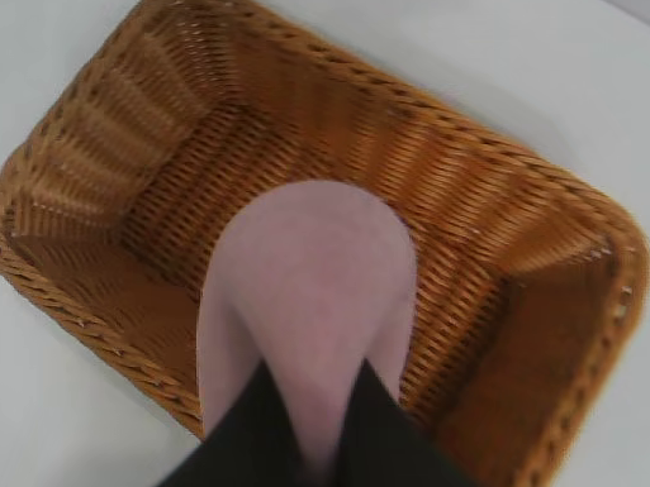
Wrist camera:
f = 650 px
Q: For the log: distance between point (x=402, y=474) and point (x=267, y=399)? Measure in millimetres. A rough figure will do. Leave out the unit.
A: 24
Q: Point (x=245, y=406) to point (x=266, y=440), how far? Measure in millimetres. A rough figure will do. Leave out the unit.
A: 9
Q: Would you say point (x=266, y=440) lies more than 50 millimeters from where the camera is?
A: yes
